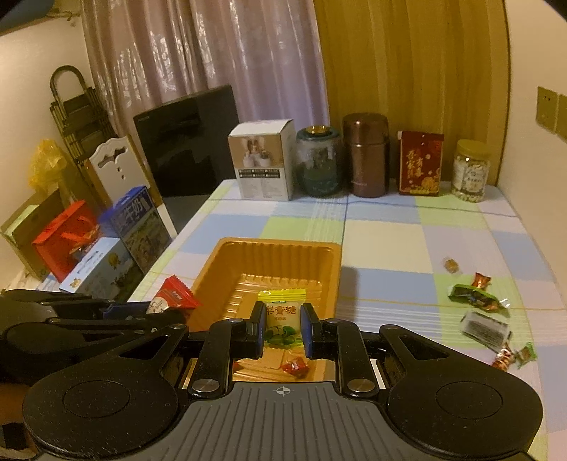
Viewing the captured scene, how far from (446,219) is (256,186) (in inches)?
18.39

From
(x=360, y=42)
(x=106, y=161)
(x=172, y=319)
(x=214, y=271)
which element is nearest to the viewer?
(x=172, y=319)

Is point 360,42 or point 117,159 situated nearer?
point 360,42

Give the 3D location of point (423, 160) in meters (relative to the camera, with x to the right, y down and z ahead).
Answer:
(0.330, -0.198, 0.533)

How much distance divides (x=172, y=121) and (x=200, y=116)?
121 mm

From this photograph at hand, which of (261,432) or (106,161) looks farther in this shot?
(106,161)

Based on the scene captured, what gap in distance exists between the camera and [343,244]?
513 mm

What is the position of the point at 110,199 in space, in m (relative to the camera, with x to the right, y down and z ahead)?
(-0.917, -0.247, 1.185)

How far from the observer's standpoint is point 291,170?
2.112ft

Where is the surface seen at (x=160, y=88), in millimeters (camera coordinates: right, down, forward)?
(-829, -1067, 1439)

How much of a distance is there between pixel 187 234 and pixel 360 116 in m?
0.51

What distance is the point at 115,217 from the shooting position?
2.594 ft

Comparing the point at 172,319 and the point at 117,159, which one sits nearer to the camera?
the point at 172,319

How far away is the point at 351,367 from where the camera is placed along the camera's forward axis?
65 mm

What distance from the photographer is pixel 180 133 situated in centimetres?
82.0

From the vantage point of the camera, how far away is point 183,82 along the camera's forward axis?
4.516ft

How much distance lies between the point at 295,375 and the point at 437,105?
669 millimetres

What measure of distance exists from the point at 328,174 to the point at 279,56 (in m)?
1.08

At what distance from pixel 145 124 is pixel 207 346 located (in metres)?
1.02

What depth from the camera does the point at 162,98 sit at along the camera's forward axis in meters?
1.48

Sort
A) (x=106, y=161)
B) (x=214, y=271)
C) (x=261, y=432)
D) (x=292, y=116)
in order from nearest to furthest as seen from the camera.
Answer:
(x=261, y=432) → (x=214, y=271) → (x=106, y=161) → (x=292, y=116)

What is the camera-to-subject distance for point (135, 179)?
1.35 meters

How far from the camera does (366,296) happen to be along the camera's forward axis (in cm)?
40.3
